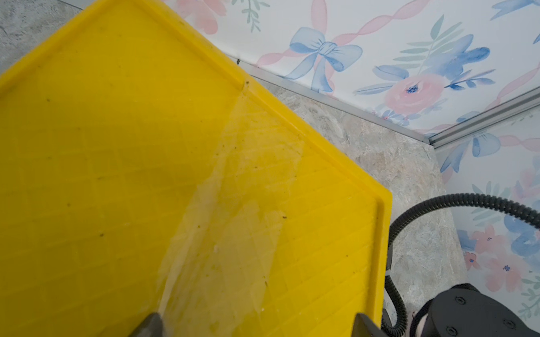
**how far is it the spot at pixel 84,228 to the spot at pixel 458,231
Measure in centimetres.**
I get 88.6 cm.

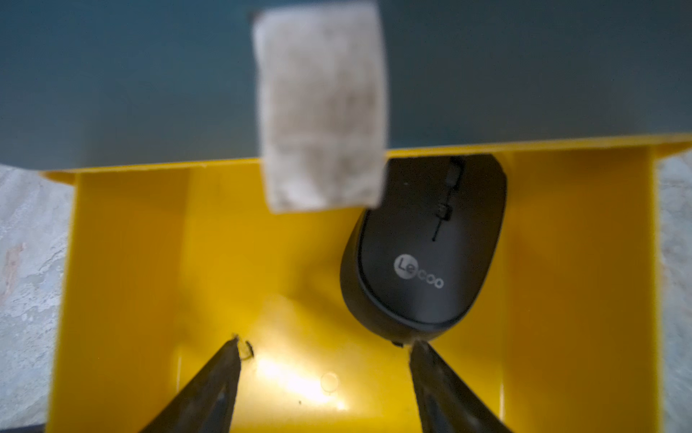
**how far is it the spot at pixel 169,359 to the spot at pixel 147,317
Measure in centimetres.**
I get 3.1 cm.

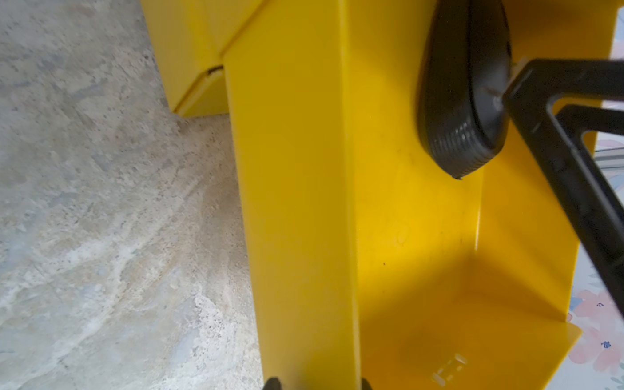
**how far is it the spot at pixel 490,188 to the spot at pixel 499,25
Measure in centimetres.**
I get 10.2 cm.

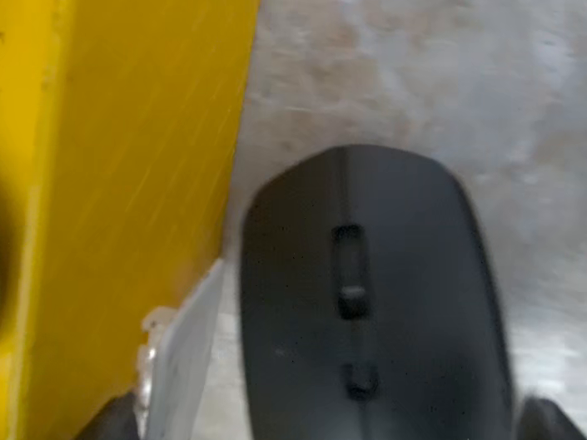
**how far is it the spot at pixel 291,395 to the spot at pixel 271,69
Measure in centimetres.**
I get 7.0 cm.

